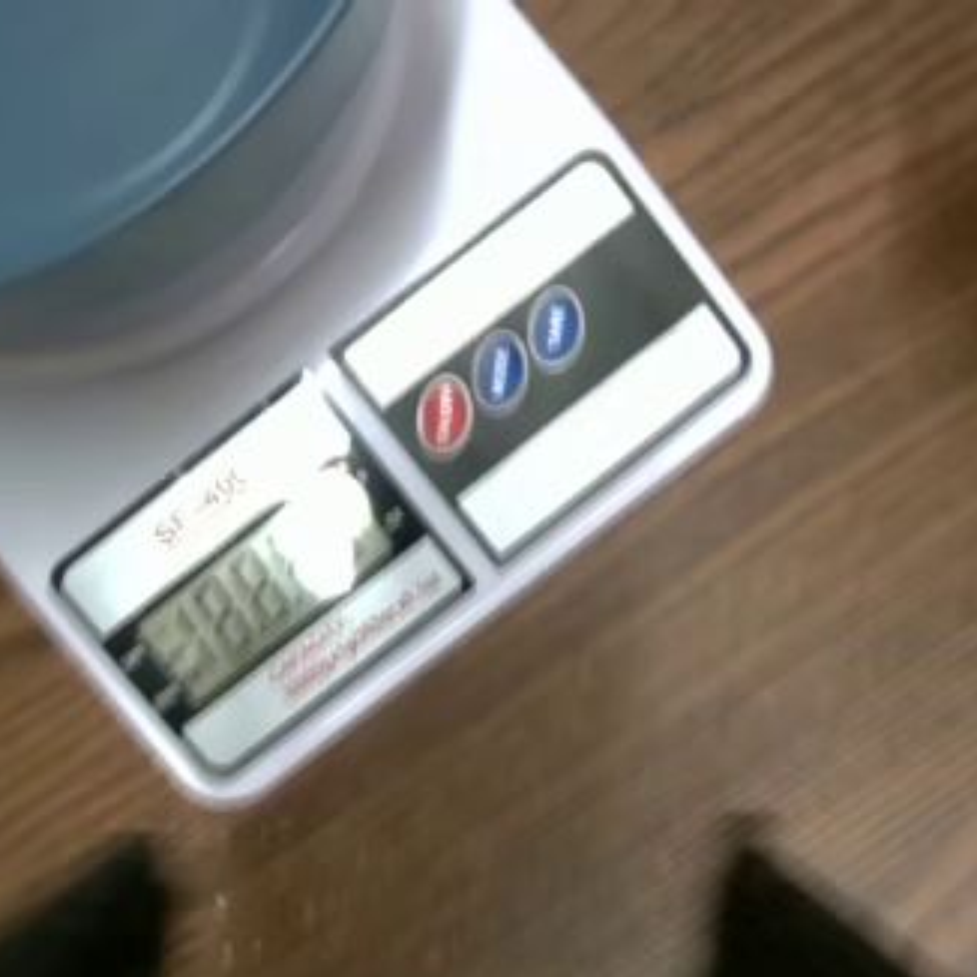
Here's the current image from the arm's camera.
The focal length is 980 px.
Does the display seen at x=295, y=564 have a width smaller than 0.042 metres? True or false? True
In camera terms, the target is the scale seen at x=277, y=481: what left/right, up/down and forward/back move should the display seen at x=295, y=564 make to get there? Left: 0.003 metres, up: 0.017 metres, back: 0.001 metres
